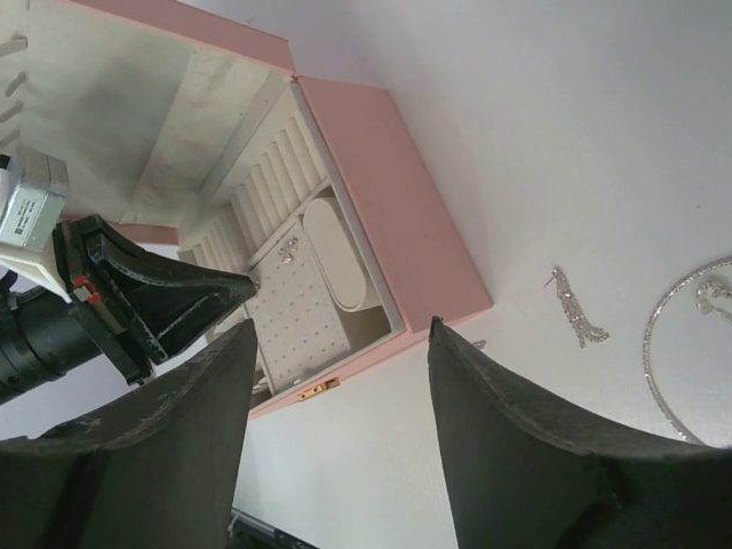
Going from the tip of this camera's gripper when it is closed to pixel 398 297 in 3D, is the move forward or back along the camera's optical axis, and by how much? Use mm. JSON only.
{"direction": "forward", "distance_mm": 114}

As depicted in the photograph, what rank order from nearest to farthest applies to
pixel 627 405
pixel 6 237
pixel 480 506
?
1. pixel 480 506
2. pixel 6 237
3. pixel 627 405

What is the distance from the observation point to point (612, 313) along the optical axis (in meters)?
0.262

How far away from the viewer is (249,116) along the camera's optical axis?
0.338 m

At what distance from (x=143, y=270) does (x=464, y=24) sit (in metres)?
0.248

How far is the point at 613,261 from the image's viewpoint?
25.8 centimetres

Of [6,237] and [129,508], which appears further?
[6,237]

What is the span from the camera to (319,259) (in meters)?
0.301

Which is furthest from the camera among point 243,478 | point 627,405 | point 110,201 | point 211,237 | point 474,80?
point 243,478

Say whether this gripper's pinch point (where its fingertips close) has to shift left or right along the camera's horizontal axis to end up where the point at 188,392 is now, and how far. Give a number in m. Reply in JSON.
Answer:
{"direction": "left", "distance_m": 0.025}

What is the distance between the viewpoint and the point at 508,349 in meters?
0.310

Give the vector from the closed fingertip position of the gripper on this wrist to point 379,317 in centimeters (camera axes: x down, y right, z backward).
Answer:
(0.8, 1.5, -13.3)

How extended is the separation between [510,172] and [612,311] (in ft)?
0.315

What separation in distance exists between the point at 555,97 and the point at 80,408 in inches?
31.44

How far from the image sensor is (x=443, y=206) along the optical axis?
12.86 inches

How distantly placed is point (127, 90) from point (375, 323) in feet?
0.689

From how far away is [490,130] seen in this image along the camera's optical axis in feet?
0.980

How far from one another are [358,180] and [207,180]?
166mm

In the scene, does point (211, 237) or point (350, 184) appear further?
point (211, 237)

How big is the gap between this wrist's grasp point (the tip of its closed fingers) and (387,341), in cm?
11.7

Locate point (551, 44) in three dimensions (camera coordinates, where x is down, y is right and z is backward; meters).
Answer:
(-0.123, 0.099, -0.265)

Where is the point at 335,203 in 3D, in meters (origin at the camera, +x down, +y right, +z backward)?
(-0.041, -0.018, -0.284)

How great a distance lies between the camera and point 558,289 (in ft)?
0.924

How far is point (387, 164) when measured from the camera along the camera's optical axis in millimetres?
311

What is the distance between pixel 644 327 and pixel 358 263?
0.489 feet

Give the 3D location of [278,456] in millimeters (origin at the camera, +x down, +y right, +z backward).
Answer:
(201, -97, -538)
